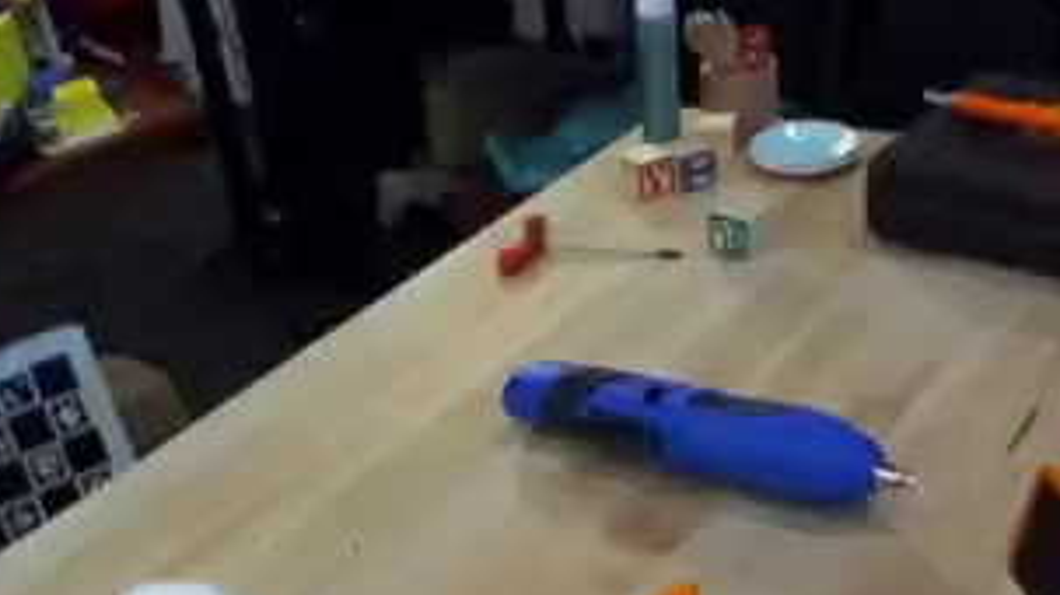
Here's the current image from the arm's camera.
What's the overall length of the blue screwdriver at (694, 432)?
It's about 22.0 cm long.
